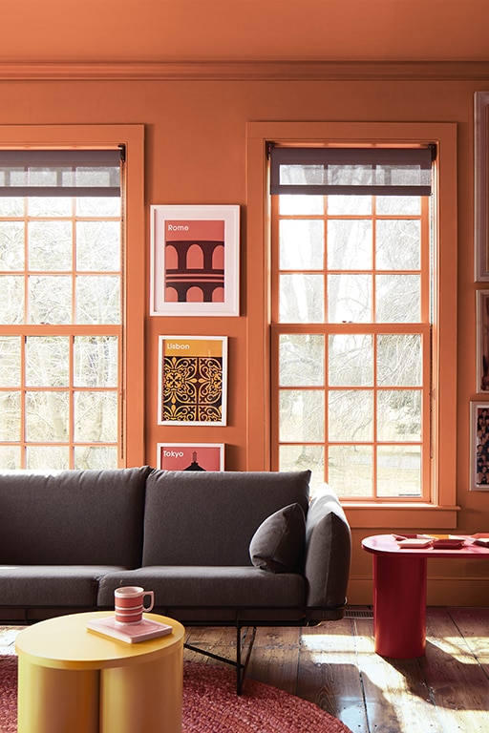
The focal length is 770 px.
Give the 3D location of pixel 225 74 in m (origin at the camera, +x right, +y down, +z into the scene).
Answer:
(-0.12, -1.88, 5.00)

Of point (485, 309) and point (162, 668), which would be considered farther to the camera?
point (485, 309)

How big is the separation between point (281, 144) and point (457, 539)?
269cm

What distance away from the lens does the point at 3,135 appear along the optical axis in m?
5.04

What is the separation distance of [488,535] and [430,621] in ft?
2.07

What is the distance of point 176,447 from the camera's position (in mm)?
4980

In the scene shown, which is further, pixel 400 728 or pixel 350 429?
pixel 350 429

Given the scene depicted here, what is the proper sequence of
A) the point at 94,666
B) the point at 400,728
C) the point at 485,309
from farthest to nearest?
1. the point at 485,309
2. the point at 400,728
3. the point at 94,666

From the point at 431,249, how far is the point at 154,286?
1822mm

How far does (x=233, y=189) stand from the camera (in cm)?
501

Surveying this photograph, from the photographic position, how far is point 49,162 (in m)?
5.06

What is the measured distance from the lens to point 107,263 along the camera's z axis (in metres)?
5.15

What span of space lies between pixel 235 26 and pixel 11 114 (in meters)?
1.60

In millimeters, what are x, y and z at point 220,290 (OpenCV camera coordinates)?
(-157, -489, 4992)

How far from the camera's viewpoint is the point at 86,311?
5152 millimetres

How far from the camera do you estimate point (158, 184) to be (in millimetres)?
5027

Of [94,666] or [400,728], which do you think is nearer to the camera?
[94,666]

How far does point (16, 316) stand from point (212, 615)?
2.56 m

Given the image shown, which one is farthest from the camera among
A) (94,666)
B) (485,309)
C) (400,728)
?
(485,309)

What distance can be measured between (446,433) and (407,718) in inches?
83.9

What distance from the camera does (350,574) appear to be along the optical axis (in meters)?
4.94

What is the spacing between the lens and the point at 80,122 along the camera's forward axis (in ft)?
16.6

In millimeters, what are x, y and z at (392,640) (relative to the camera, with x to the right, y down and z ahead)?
(753, 1402, 3957)
